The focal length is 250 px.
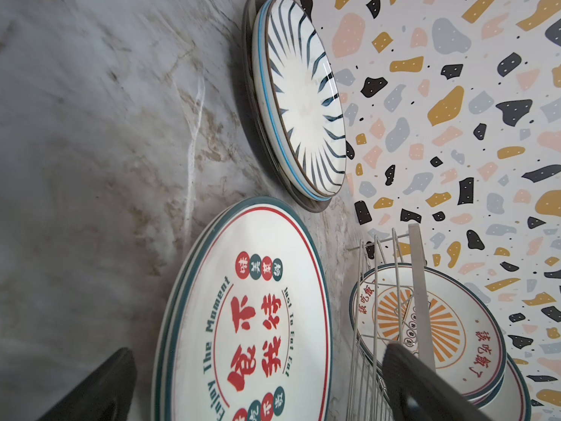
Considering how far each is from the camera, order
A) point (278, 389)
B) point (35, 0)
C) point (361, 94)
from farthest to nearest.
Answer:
point (361, 94) → point (278, 389) → point (35, 0)

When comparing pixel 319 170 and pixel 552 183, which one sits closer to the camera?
pixel 319 170

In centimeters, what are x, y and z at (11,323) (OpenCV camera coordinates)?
(-9.7, 3.8, 8.2)

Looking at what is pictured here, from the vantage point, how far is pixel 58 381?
9.1 cm

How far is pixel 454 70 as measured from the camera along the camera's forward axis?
0.45 meters

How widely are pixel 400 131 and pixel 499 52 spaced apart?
0.532 ft

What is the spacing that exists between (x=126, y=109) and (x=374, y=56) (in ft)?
1.54

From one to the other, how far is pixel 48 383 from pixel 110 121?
112mm

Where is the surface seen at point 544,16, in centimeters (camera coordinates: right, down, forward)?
(36.4, -25.2, 39.7)

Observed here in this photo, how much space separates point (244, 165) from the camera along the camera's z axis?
22.3 cm

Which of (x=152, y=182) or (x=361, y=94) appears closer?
(x=152, y=182)

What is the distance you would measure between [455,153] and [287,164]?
1.394 feet

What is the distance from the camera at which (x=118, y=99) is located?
13.1cm

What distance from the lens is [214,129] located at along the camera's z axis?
0.639 ft

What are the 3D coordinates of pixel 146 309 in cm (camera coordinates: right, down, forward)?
(-7.1, 4.9, 12.6)

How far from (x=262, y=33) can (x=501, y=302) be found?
72.3 cm

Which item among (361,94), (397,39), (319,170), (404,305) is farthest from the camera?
(361,94)

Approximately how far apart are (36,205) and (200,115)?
0.12 meters

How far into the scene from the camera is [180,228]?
15.3 centimetres

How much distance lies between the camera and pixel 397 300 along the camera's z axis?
1.297ft

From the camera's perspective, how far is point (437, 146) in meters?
0.51

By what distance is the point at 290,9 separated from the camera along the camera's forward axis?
0.927 feet

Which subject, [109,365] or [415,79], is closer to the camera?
[109,365]
